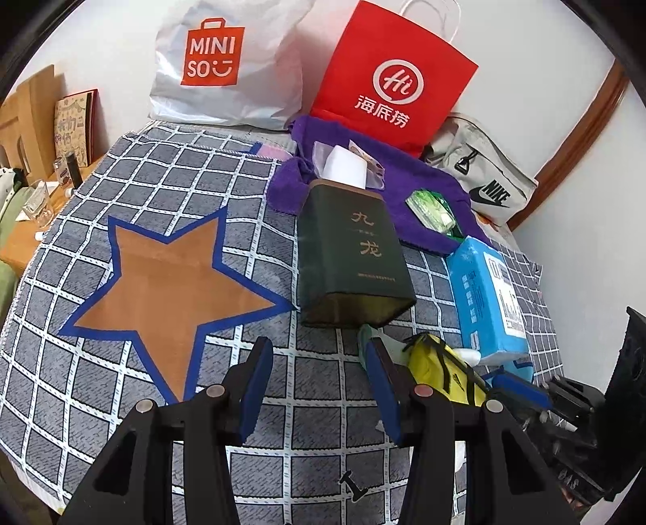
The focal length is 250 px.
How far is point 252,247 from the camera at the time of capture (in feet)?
0.709

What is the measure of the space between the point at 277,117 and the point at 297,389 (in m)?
0.368

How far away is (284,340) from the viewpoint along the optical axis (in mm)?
189

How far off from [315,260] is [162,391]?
148 mm

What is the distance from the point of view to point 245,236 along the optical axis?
220 millimetres

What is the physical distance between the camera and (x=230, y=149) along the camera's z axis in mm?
288

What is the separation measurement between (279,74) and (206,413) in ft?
1.211

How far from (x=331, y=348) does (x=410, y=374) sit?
11.7cm

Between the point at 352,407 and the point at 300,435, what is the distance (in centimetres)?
4.8

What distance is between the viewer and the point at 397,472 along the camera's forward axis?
0.518ft

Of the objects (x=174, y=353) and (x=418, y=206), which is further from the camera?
(x=418, y=206)

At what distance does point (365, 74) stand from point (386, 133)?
0.118 metres

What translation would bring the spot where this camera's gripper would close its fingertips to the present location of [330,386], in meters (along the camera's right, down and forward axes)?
(0.009, 0.048, 0.052)

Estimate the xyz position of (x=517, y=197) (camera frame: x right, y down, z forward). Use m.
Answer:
(0.492, -0.206, 0.443)

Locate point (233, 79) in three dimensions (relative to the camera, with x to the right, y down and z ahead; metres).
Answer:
(-0.112, -0.261, 0.229)

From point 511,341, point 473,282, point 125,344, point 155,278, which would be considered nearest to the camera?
point 125,344

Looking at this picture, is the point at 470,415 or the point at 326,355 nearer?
the point at 470,415

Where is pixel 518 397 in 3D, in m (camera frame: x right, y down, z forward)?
(0.139, 0.081, 0.117)

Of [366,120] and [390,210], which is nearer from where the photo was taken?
[390,210]

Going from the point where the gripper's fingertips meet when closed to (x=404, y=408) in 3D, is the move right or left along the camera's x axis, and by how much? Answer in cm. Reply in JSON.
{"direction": "right", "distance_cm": 2.8}

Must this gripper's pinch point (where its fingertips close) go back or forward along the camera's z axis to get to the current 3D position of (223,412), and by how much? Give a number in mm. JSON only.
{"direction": "back", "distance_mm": 61}

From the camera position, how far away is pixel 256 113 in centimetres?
29.7

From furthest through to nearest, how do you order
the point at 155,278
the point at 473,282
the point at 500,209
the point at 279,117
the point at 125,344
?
1. the point at 500,209
2. the point at 279,117
3. the point at 473,282
4. the point at 155,278
5. the point at 125,344

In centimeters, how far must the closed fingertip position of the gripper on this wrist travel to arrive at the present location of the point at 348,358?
8.0

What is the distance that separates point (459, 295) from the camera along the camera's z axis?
0.284 metres

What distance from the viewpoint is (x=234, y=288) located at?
0.638 feet

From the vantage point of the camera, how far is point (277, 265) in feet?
0.713
